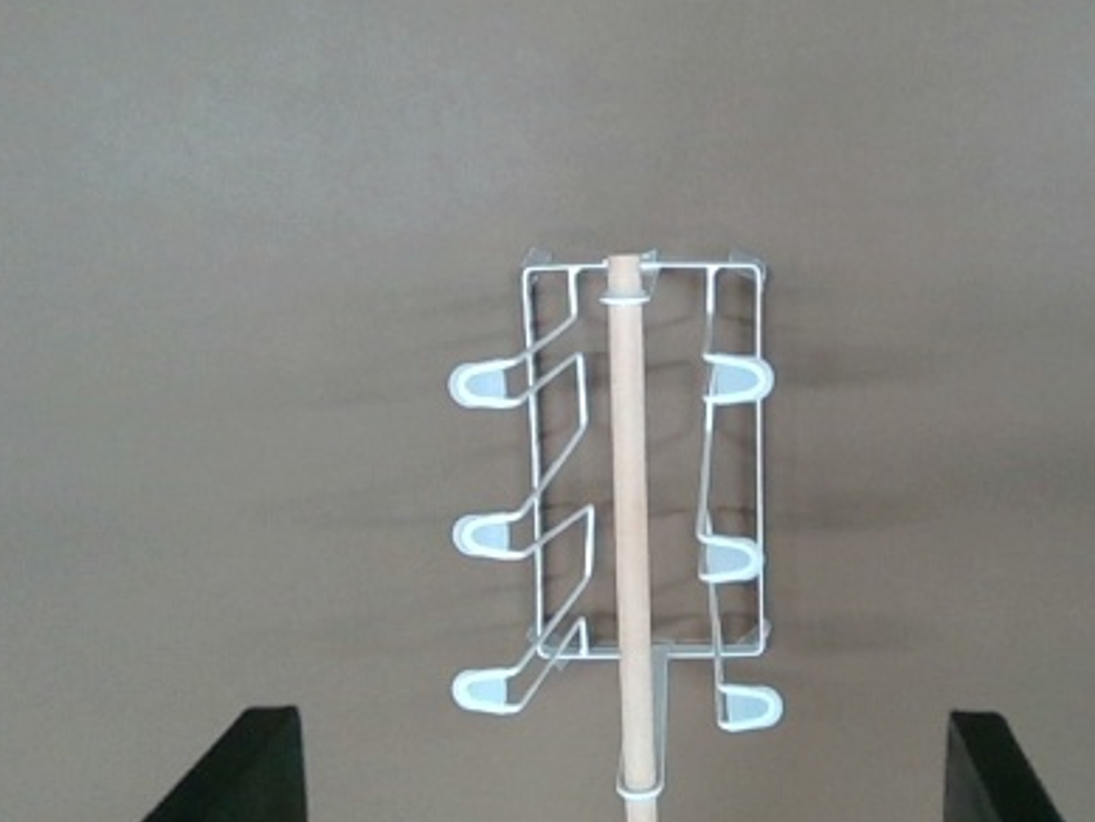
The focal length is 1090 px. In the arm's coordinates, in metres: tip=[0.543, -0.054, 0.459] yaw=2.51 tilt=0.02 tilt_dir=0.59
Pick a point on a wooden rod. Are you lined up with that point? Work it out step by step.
Wooden rod: pixel (623, 268)
Where the gripper would land: (681, 388)
Gap right in the image: about -0.018 m
Gap up in the image: about 0.071 m
Image right, in the arm's axes = (cos(yaw), sin(yaw)) = (cos(2.51), sin(2.51)) = (-0.807, 0.590)
Image up, in the arm's axes = (-sin(yaw), cos(yaw)) = (-0.590, -0.807)
Move = gap right * image right + gap up * image up = -0.018 * (-0.807, 0.590) + 0.071 * (-0.590, -0.807) = (-0.027, -0.068) m
Goal = tip + move = (0.543, -0.054) + (-0.027, -0.068) = (0.516, -0.122) m
Length of the move = sqrt((-0.027)^2 + (-0.068)^2) = 0.073 m
Lined up (within 0.02 m)? 0.073 >= 0.02, so no
